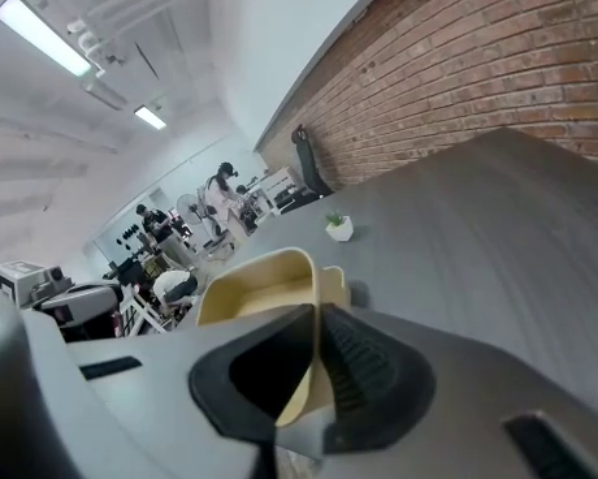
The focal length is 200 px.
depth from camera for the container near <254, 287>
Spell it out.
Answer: Eight inches.
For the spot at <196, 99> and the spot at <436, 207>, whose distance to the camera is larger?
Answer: The spot at <196, 99>.
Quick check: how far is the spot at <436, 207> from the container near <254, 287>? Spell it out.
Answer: Sixteen inches.
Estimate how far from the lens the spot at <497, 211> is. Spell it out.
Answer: Ten inches.
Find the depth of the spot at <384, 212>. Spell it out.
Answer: Nineteen inches.
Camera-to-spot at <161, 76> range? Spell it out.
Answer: Eighty-five inches.
